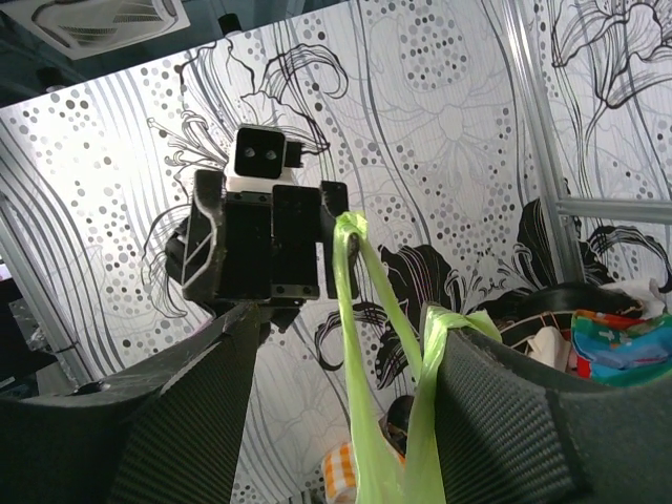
Q1. If I'm looking through this camera, how far away is point (324, 116) (centimeters)?
A1. 79.8cm

Q2. If I'm looking through this camera, how far away is point (518, 279) (centimeters)?
A2. 95.8cm

Q3. If I'm looking through this camera, how far away is point (305, 148) (centimeters)?
A3. 80.3cm

Q4. If I'm looking through this camera, how far away is point (334, 414) (centimeters)?
A4. 92.5cm

Q5. If I'm looking through this camera, how far away is point (510, 417) (centimeters)?
A5. 6.8cm

Q6. If I'm looking through this camera, how far away is point (460, 179) (centimeters)?
A6. 87.8cm

Q7. How far is point (324, 116) from point (334, 414) (centimeters)?
A7. 64.6cm

Q8. What distance is there between point (305, 148) and point (510, 417) (centimeters)?
A8. 77.9cm

